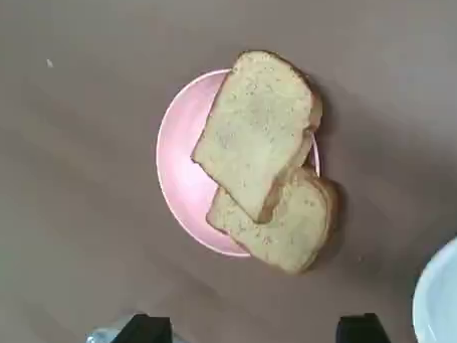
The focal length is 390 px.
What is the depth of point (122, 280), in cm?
55.6
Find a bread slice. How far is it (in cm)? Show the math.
Pixel: (263, 120)
Edges: (224, 187), (295, 68)
Apparent size = √((295 - 224)² + (187 - 68)²) = 139 px
True size ≈ 13.7 cm
Depth = focal length · true size / apparent size = 390 · 13.7 / 139 = 38.4 cm
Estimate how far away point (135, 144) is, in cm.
49.8
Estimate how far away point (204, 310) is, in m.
0.50
